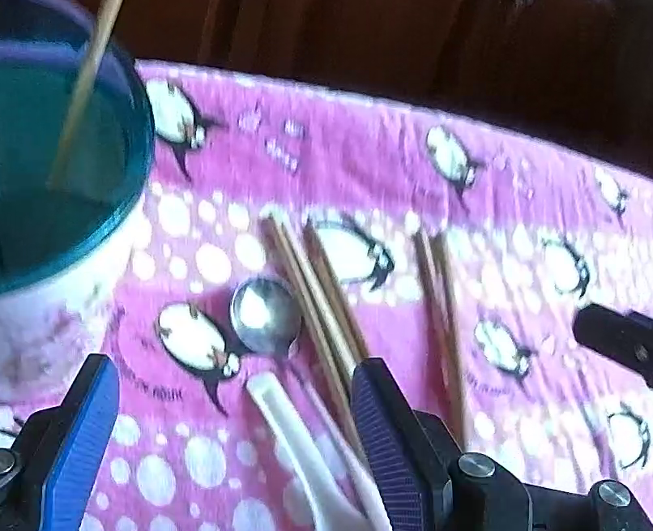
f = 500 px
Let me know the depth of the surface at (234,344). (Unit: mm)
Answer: around 245 mm
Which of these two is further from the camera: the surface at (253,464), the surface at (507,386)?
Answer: the surface at (507,386)
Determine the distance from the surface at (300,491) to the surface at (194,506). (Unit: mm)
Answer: around 48 mm
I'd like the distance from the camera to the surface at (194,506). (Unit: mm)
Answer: around 190 mm
